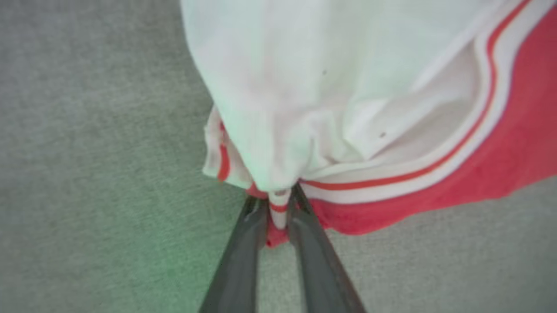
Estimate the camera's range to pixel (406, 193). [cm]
8.9
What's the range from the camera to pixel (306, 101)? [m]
0.077
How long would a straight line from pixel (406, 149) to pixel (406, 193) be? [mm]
20
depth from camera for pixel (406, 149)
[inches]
3.3
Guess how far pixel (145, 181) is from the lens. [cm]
8.4
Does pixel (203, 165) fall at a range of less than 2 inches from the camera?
no
